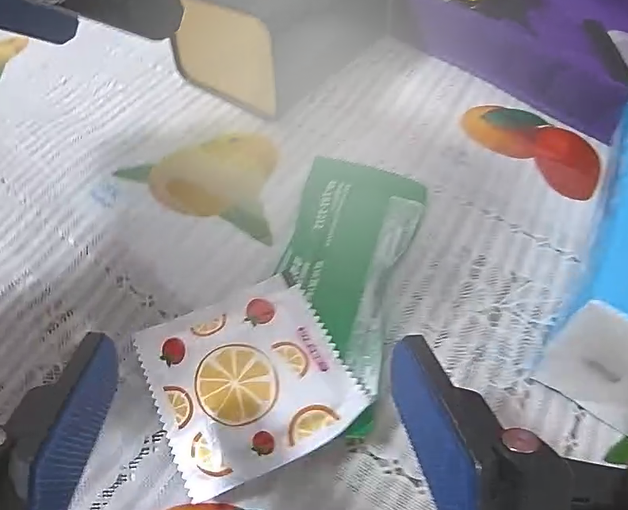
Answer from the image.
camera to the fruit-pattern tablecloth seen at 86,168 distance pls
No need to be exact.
23 cm.
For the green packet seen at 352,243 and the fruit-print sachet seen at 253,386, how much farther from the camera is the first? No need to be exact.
4 cm.
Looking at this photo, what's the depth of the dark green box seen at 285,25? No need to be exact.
21 cm.
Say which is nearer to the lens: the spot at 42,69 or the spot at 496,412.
The spot at 496,412.
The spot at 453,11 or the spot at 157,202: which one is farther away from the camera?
The spot at 453,11.
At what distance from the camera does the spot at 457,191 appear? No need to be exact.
22 cm.
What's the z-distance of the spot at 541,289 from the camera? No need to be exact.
19 cm.
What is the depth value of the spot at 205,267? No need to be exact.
19 cm.
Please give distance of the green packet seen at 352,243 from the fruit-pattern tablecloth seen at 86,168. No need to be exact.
14 cm.
